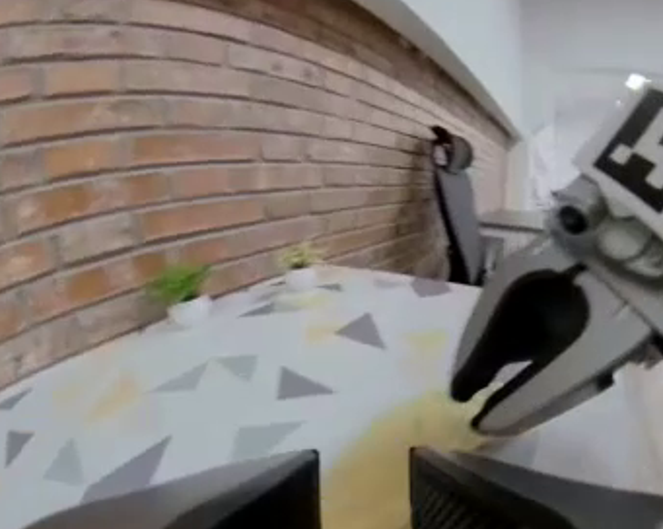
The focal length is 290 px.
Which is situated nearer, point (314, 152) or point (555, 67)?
point (314, 152)

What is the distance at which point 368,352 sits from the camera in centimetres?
31.5

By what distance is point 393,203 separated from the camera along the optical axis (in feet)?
3.171

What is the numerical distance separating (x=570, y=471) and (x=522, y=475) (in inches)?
6.15

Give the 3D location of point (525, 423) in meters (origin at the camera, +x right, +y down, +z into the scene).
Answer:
(0.097, 0.078, 0.113)

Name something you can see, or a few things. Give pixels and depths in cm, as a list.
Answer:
- towel (393, 448): 17.4 cm

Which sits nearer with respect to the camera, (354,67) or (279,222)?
(279,222)

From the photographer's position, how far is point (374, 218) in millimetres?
893

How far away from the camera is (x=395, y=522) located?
0.123 meters

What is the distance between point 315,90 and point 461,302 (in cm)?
57.3

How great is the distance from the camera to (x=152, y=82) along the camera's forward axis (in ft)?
1.315

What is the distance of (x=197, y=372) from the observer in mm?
304

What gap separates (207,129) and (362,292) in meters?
0.394

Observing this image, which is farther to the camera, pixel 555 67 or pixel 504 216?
pixel 555 67

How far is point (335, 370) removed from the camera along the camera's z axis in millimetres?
287

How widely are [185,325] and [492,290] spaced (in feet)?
1.364

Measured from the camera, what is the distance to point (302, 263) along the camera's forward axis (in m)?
0.533

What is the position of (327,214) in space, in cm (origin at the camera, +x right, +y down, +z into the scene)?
(-1.0, -12.4, 73.5)
